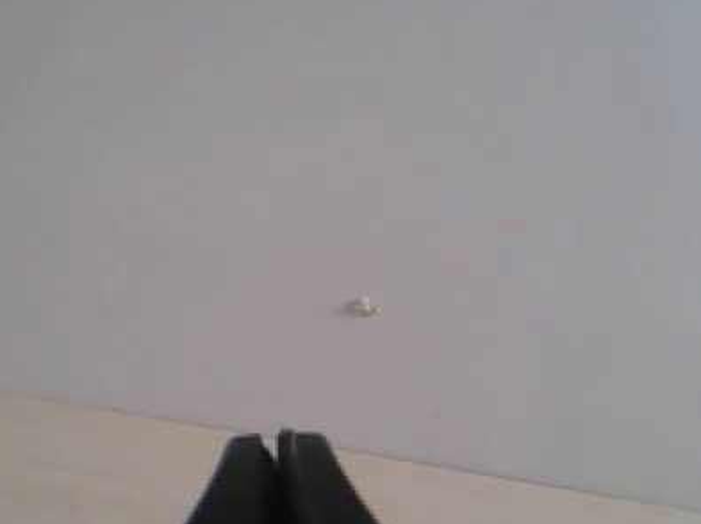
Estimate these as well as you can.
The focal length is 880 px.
<question>What depth does the camera see the blank wall at pixel 236,91 at? It may not be in the frame, in which case answer "skip".</question>
<answer>65.5 cm</answer>
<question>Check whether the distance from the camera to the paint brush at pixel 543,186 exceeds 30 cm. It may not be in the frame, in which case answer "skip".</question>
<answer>skip</answer>
<question>What distance separates the spot at 425,20 from the camera?</question>
<answer>65.9 cm</answer>
